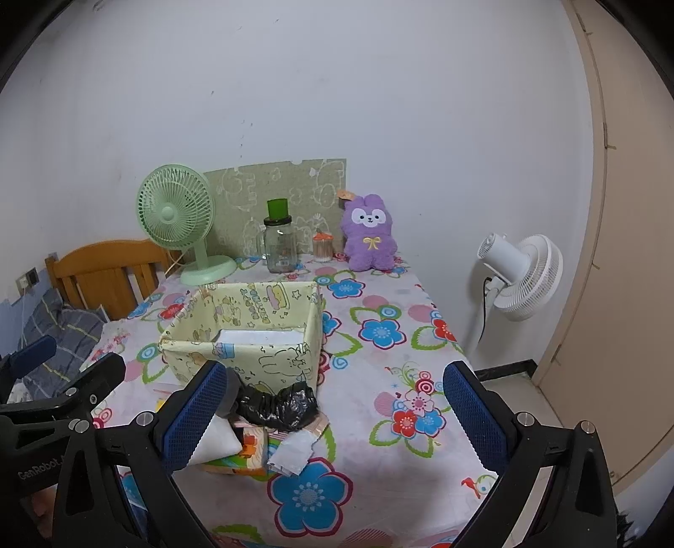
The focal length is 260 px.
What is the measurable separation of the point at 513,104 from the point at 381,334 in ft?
2.91

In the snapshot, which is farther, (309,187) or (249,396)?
(309,187)

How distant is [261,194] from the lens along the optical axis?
70.7 centimetres

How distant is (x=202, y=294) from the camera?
1.257 feet

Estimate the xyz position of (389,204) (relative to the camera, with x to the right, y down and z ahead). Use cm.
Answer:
(16.2, -25.0, 73.1)

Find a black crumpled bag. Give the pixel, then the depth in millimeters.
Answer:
[280,407], 259 millimeters

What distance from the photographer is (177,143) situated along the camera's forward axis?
0.60 metres

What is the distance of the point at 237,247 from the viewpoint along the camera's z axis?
2.550ft

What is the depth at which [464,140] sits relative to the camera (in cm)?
63.3

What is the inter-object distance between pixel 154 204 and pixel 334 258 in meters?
0.51

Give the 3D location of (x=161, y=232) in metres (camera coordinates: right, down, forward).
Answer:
(-0.416, -0.134, 0.514)

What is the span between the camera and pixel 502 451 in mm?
55

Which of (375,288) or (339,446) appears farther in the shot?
(375,288)

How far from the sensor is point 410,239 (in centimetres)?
78.2

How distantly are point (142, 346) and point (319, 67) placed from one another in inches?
32.15

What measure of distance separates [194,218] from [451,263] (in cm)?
78.5

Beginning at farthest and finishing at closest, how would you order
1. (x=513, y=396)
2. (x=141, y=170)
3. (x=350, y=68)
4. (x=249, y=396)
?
(x=513, y=396) > (x=141, y=170) > (x=350, y=68) > (x=249, y=396)

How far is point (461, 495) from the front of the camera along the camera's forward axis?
0.18 meters
